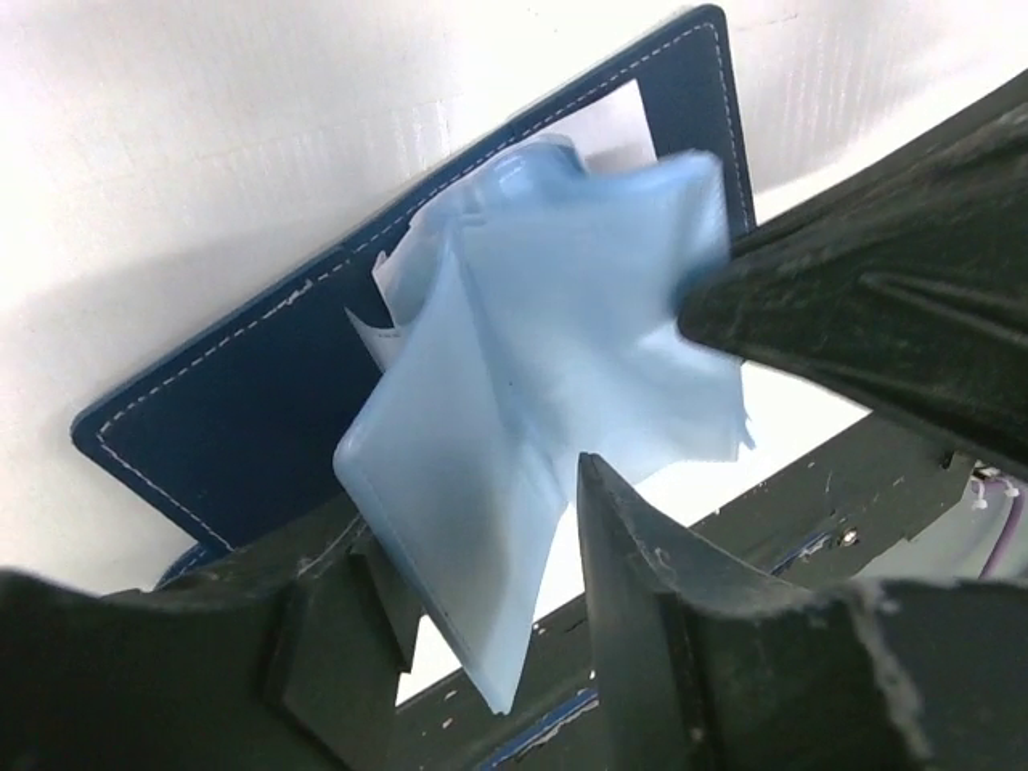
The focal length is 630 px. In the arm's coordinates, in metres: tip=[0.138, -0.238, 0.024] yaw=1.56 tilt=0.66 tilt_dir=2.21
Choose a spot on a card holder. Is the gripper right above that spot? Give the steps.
Card holder: pixel (222, 434)
Spot straight below the gripper: (501, 459)
Error right in the picture ≈ -0.056 m
Error up in the picture ≈ 0.017 m
Picture right, in the arm's axes = (cos(yaw), sin(yaw)) = (cos(1.56), sin(1.56)) = (0.011, 1.000)
Picture up, in the arm's axes = (-sin(yaw), cos(yaw)) = (-1.000, 0.011)
Move = error right × picture right + error up × picture up = -0.056 × (0.011, 1.000) + 0.017 × (-1.000, 0.011) = (-0.018, -0.056) m
Target = tip + move = (0.138, -0.238) + (-0.018, -0.056) = (0.120, -0.294) m
Length of the move = √((-0.018)² + (-0.056)²) = 0.059 m
Lined up (within 0.02 m)? 0.059 ≥ 0.02, so no
